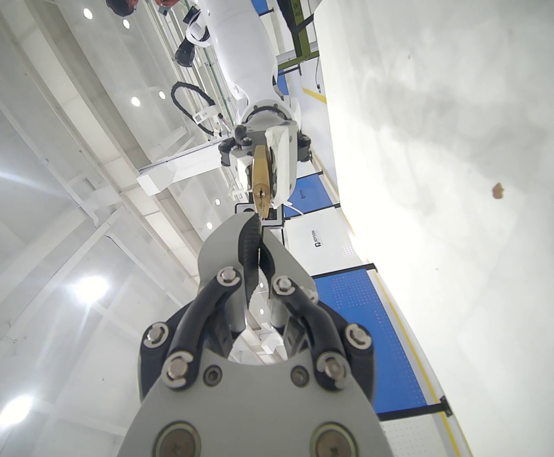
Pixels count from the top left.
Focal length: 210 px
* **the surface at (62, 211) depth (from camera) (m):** 2.4
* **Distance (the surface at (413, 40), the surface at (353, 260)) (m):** 2.8
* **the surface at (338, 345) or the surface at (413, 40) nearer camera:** surface at (338, 345)
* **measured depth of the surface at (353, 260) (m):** 2.7
